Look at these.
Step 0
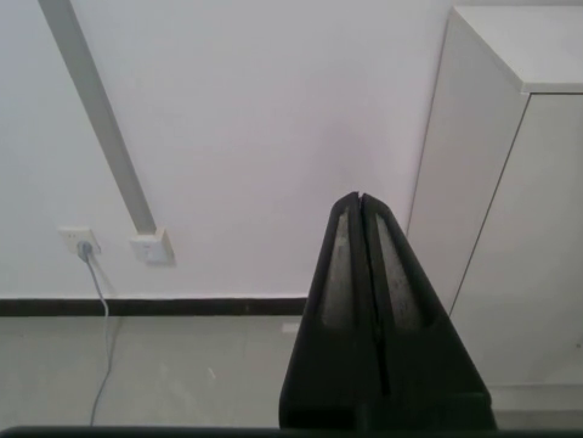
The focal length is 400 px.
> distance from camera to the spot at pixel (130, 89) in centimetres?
The depth of the spot at pixel (130, 89) is 75.8 centimetres.
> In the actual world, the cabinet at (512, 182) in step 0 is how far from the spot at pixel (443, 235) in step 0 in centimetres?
The cabinet at (512, 182) in step 0 and the spot at pixel (443, 235) in step 0 sit about 22.5 centimetres from each other.
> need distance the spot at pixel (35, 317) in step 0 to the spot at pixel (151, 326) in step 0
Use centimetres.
Taking depth into account, the spot at pixel (35, 317) in step 0 and the spot at pixel (151, 326) in step 0 are 35.7 centimetres apart.
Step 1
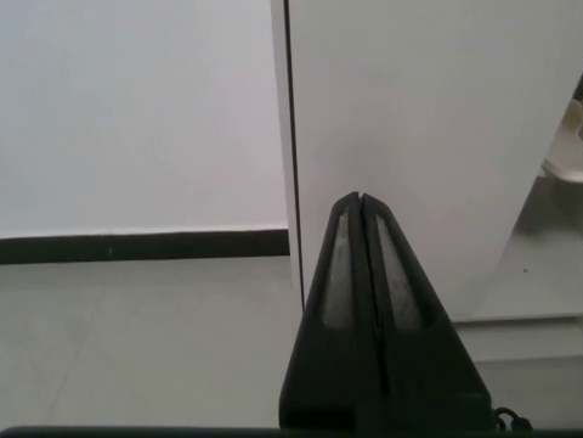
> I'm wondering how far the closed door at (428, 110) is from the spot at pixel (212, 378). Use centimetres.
In the real scene, the spot at pixel (212, 378) and the closed door at (428, 110) are separated by 61.2 centimetres, point to point.
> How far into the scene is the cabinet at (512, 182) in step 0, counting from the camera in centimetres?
The picture puts the cabinet at (512, 182) in step 0 at a depth of 45.8 centimetres.
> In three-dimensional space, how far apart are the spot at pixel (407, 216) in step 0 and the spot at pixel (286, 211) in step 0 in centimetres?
Straight-line distance, the spot at pixel (407, 216) in step 0 to the spot at pixel (286, 211) in step 0: 28.7 centimetres.
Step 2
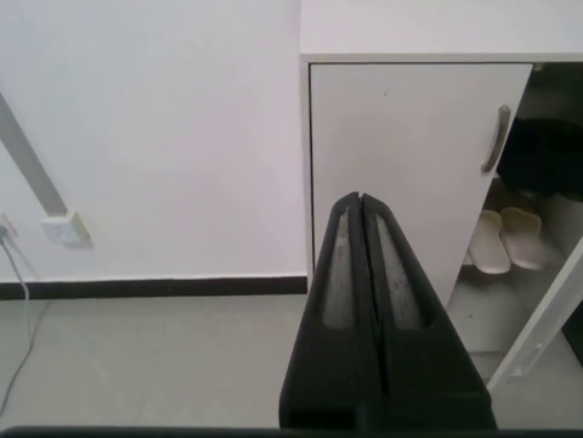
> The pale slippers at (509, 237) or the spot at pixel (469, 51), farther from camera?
Of the pale slippers at (509, 237) and the spot at pixel (469, 51), the more remote from the camera is the pale slippers at (509, 237).
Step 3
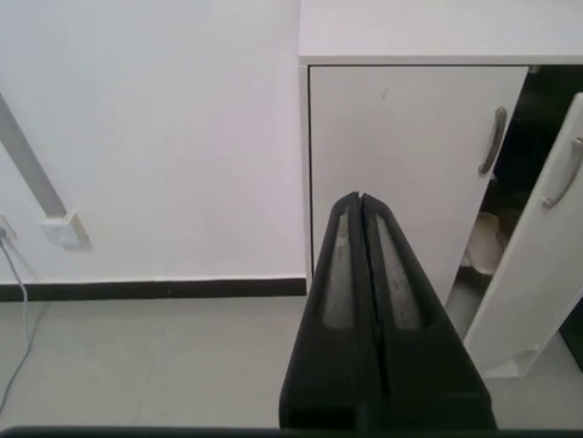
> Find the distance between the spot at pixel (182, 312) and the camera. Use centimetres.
The range from the camera to the spot at pixel (182, 312) is 124.4 centimetres.
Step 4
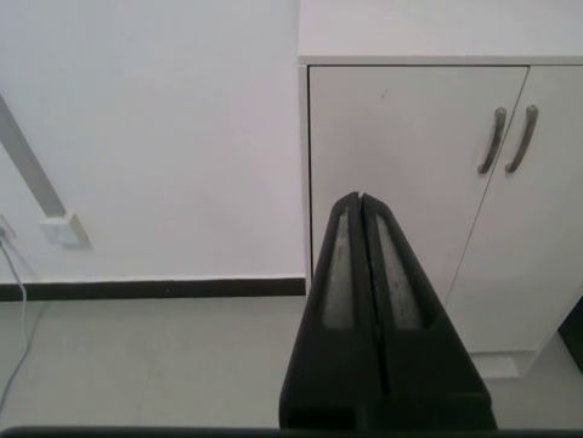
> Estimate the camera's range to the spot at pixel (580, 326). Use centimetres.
The depth at the spot at pixel (580, 326) is 101.3 centimetres.
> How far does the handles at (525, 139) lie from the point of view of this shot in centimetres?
Looking through the camera, the handles at (525, 139) are about 52.9 centimetres away.
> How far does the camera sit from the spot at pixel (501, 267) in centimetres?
The distance from the camera to the spot at pixel (501, 267) is 72.3 centimetres.
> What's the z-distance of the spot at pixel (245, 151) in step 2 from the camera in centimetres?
The spot at pixel (245, 151) in step 2 lies at roughly 92.5 centimetres from the camera.
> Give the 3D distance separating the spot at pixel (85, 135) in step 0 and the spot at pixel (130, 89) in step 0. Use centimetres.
The distance of the spot at pixel (85, 135) in step 0 from the spot at pixel (130, 89) in step 0 is about 15.1 centimetres.
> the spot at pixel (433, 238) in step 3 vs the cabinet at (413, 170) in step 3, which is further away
Of the spot at pixel (433, 238) in step 3 and the cabinet at (413, 170) in step 3, the one with the larger depth is the spot at pixel (433, 238) in step 3.
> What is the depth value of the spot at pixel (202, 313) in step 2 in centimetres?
The picture puts the spot at pixel (202, 313) in step 2 at a depth of 123.1 centimetres.
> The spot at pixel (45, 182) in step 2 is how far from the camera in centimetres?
Along the camera's viewing axis, the spot at pixel (45, 182) in step 2 is 99.0 centimetres out.
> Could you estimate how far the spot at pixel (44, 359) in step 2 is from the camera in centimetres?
From where the picture was taken, the spot at pixel (44, 359) in step 2 is about 116.1 centimetres away.
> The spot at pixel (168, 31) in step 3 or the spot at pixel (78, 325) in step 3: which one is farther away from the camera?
Of the two, the spot at pixel (168, 31) in step 3 and the spot at pixel (78, 325) in step 3, the farther is the spot at pixel (78, 325) in step 3.
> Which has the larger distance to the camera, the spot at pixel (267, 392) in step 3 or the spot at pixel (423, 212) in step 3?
In terms of distance to the camera, between the spot at pixel (267, 392) in step 3 and the spot at pixel (423, 212) in step 3 the larger belongs to the spot at pixel (267, 392) in step 3.
